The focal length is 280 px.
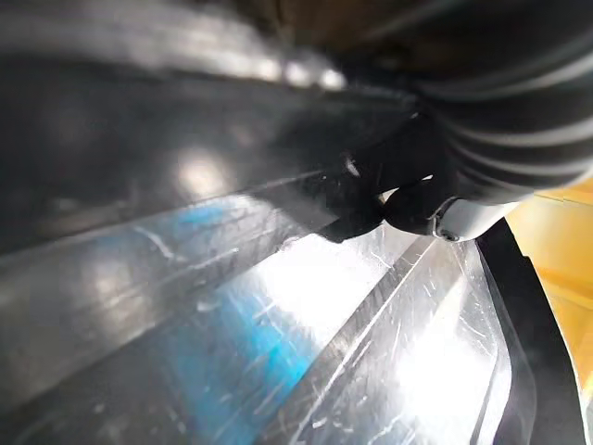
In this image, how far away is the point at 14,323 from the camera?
0.162ft

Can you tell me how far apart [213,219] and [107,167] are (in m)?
0.03

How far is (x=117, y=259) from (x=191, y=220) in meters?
0.02

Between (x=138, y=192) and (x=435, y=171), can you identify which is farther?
(x=435, y=171)

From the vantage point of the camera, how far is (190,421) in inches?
2.37

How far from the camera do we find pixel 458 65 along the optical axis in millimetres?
46

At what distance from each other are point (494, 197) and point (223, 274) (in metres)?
0.07

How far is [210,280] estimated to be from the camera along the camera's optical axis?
0.234 feet

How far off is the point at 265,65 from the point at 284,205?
43mm

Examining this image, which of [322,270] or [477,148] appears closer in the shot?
[477,148]

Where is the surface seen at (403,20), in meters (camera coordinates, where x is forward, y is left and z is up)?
(0.045, -0.016, 0.034)

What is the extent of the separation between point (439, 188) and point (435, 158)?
16 mm

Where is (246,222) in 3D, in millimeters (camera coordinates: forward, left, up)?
(82, 17, 3)

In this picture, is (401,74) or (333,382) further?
(333,382)

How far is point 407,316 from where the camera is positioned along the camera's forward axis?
112 millimetres

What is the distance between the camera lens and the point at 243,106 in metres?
0.06

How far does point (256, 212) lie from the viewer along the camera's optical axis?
0.09m

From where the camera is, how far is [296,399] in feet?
0.25

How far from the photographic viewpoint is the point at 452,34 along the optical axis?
43 millimetres

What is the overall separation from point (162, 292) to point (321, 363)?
48 mm

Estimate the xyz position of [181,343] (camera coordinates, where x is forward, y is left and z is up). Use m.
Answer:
(0.064, 0.028, -0.025)
